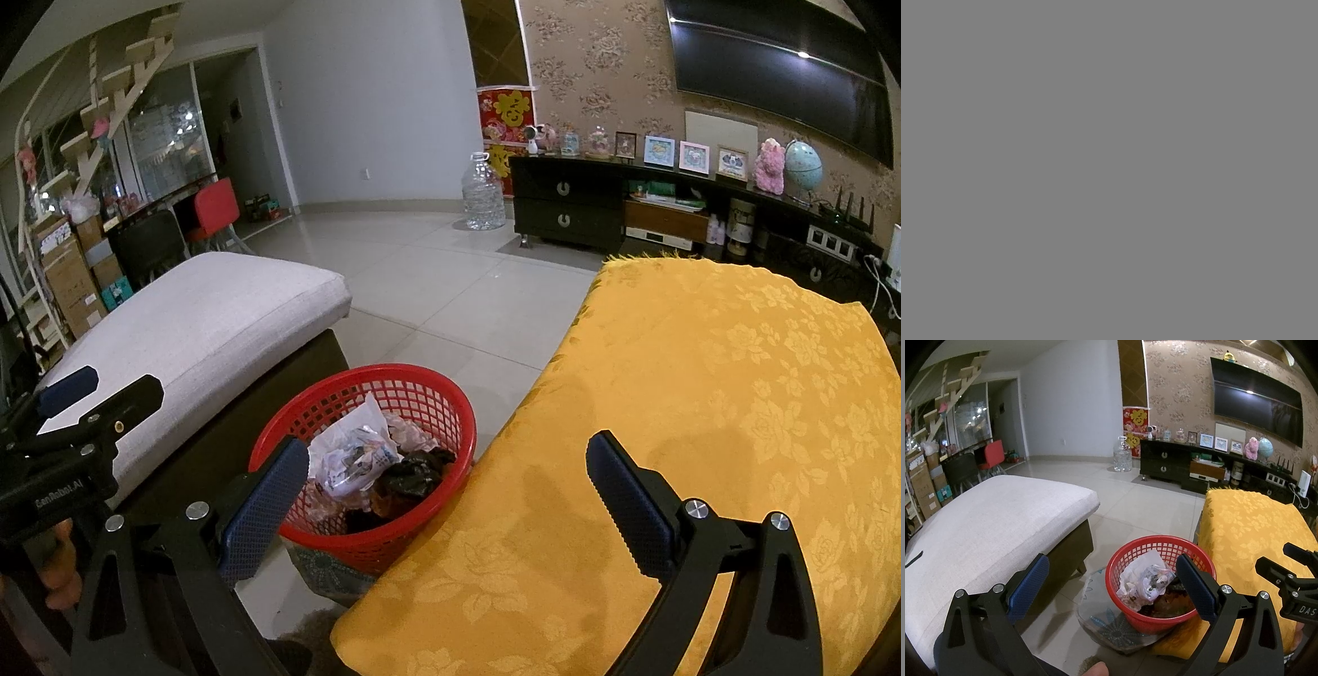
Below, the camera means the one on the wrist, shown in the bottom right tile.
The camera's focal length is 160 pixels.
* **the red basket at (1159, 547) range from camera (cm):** 35
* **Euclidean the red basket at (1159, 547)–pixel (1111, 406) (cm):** 204
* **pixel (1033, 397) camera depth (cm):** 225
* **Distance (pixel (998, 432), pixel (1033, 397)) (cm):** 206
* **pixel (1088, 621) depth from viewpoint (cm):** 34
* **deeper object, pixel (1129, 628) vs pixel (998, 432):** pixel (998, 432)
